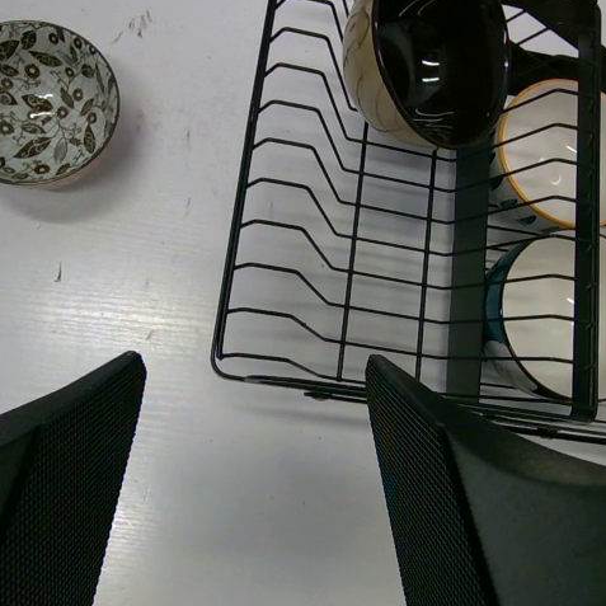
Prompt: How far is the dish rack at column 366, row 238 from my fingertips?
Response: The dish rack is 26.9 cm away.

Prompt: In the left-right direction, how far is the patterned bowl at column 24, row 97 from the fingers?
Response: Probably 18.1 cm left.

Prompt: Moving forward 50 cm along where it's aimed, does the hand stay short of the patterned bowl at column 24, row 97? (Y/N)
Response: N

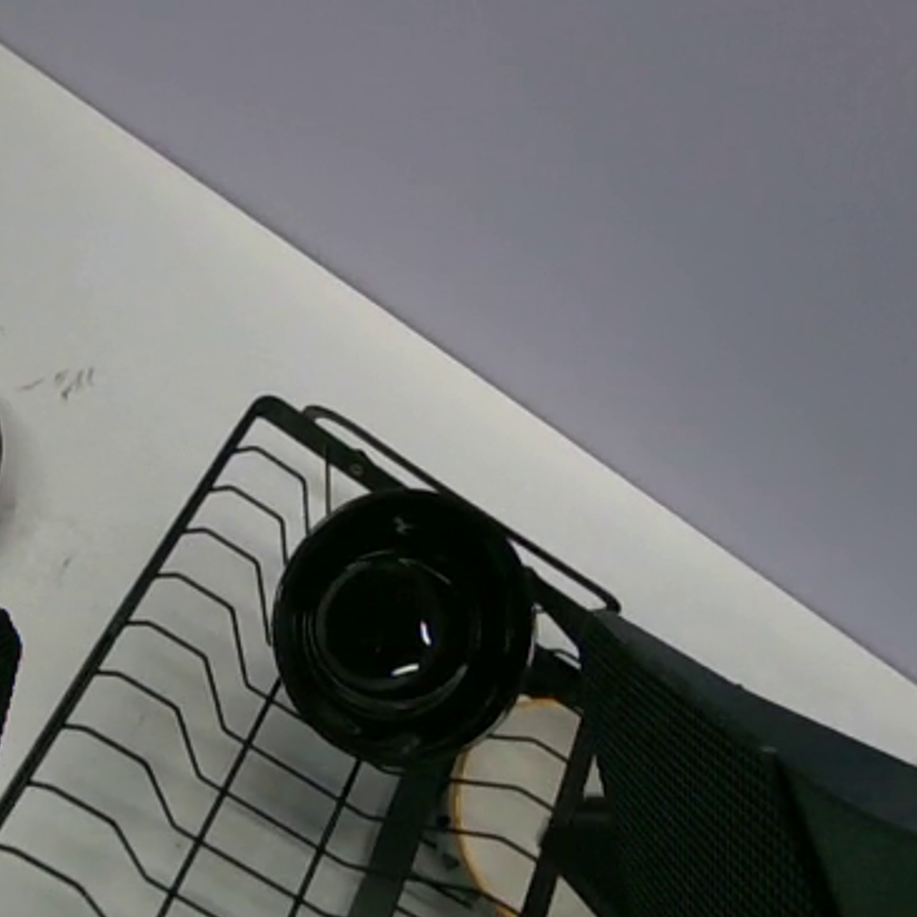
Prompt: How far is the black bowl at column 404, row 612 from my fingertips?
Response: The black bowl at column 404, row 612 is 28.8 cm away.

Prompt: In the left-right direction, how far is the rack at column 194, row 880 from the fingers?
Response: Probably 6.0 cm left.

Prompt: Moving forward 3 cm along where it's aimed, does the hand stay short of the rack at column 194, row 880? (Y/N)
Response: Y

